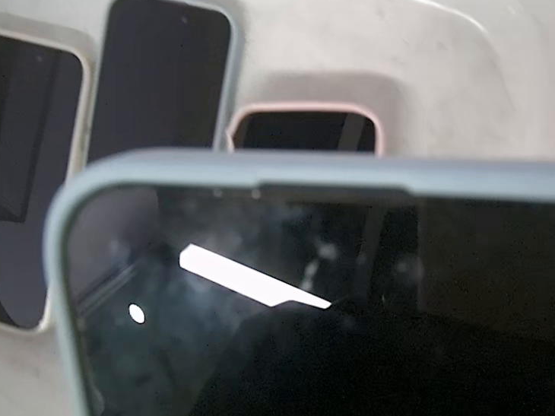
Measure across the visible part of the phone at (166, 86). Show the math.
Real size ~ 7.2 cm
Edge pixels: (99, 76), (225, 95)
Apparent size = sqrt((225 - 99)**2 + (95 - 76)**2) = 127 px
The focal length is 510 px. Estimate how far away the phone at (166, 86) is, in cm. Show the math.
Depth = focal length * real size / apparent size = 510 * 7.2 / 127 = 28.9 cm
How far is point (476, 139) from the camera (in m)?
0.26
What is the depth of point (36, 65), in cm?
28.1
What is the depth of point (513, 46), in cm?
24.4
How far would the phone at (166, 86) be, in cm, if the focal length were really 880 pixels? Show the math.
Depth = focal length * real size / apparent size = 880 * 7.2 / 127 = 49.9 cm
